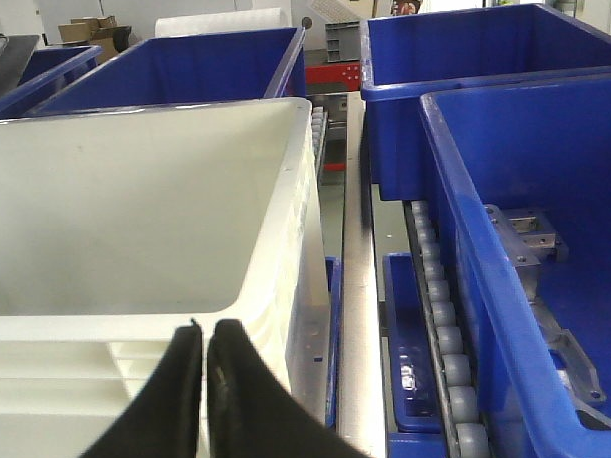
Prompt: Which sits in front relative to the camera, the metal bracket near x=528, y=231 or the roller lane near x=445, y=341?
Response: roller lane

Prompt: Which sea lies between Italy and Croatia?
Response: The Adriatic Sea

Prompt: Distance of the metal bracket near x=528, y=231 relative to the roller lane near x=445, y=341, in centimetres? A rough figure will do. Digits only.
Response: 19

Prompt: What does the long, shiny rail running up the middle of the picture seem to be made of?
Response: It seems to be made of metal.

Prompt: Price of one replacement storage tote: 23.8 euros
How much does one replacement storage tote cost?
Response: One replacement storage tote costs 23.8 euros.

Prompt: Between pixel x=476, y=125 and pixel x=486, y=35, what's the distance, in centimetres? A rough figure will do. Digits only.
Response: 47

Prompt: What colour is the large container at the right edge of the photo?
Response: It is dark blue.

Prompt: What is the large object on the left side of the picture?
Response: An off-white plastic bin

